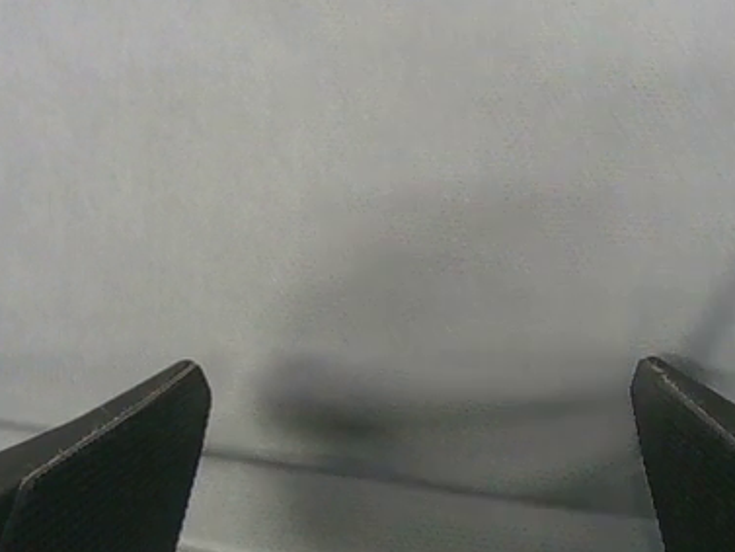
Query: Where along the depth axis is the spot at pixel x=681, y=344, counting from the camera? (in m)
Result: 0.145 m
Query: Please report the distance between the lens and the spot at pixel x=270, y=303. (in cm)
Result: 17.3 cm
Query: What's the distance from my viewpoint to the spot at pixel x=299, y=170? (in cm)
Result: 16.8 cm
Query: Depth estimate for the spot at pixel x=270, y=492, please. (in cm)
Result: 17.8 cm
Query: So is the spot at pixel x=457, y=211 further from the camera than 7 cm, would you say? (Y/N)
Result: Y
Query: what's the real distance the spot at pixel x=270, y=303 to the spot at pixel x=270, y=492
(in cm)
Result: 4.4 cm
